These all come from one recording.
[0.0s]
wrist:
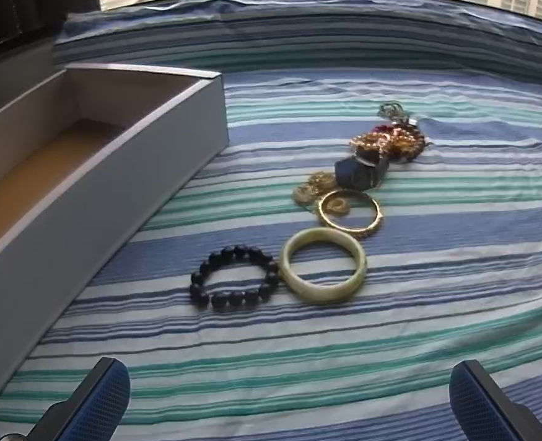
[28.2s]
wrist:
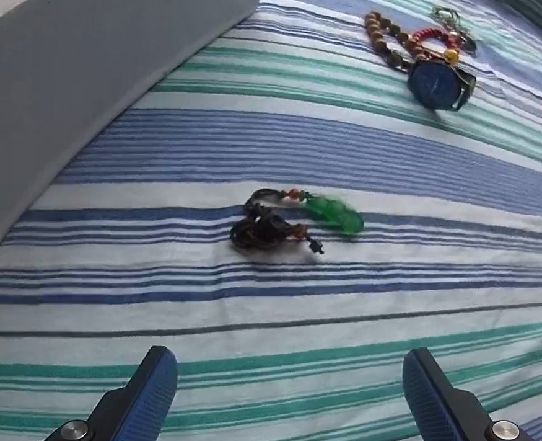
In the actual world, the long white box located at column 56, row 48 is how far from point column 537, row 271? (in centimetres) 31.7 cm
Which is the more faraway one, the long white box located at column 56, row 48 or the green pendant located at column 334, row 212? the green pendant
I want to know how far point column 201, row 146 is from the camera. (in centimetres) 20.2 cm
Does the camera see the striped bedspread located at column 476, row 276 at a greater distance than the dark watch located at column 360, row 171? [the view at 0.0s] no
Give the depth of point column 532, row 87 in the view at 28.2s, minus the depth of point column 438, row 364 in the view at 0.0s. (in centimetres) 12.2 cm
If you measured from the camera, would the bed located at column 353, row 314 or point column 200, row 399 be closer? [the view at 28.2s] point column 200, row 399
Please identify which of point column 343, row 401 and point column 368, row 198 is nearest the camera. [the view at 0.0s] point column 343, row 401
